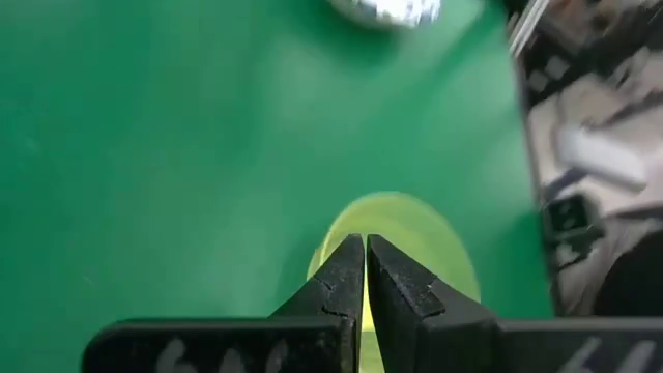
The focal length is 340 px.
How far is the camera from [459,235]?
1.006ft

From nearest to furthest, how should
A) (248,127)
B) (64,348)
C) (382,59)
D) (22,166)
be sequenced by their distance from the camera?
1. (64,348)
2. (22,166)
3. (248,127)
4. (382,59)

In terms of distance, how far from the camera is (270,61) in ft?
0.929

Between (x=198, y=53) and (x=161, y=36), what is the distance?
0.089ft

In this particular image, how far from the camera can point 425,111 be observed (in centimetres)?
36.7

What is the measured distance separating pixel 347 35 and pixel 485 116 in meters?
0.205

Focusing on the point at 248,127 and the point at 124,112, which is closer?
the point at 124,112

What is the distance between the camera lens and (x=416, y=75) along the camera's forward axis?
0.388 meters

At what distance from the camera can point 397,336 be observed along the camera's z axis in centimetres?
7.1

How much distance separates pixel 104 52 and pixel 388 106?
24.0cm

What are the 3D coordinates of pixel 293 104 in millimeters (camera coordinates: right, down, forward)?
(-34, -71, 276)

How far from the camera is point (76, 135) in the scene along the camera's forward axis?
0.612 ft

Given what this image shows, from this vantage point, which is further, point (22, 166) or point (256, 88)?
point (256, 88)

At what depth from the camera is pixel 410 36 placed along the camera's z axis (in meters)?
0.416

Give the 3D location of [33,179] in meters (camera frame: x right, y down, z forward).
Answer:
(-0.152, -0.005, 0.167)

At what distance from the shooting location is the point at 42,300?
14.9 centimetres

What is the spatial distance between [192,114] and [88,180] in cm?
7.6

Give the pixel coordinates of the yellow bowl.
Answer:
[415, 244]
